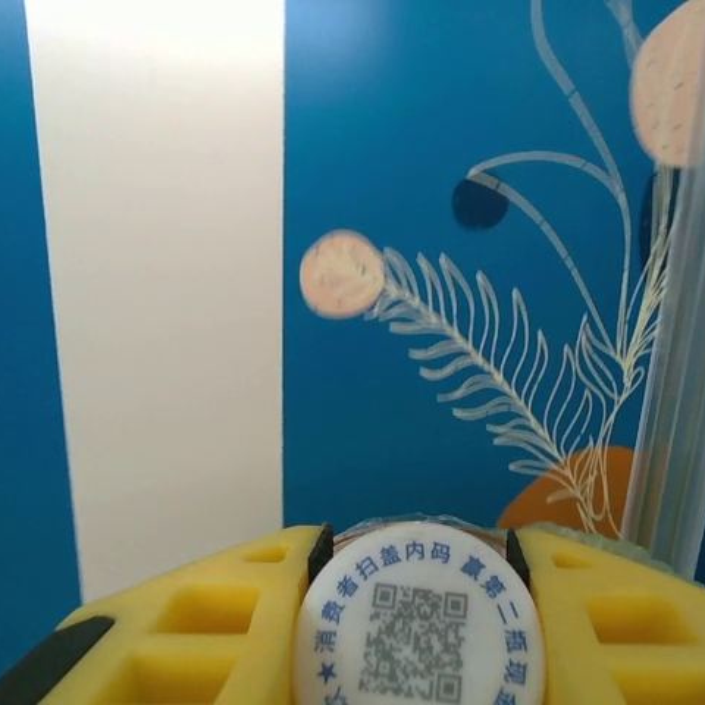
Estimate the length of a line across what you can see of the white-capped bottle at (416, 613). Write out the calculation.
Real size ≈ 2.9 cm
Edge pixels: (300, 613), (536, 613)
Size in pixels = 536 - 300 = 236 px
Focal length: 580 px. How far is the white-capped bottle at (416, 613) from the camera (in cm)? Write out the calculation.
Distance = focal length * real size / size in pixels = 580 * 2.9 / 236 = 7.1 cm
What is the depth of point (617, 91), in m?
0.348
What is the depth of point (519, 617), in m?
0.069
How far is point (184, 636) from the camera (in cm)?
6.0
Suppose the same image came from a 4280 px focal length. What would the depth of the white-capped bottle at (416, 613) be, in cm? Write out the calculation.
Distance = focal length * real size / size in pixels = 4280 * 2.9 / 236 = 52.6 cm
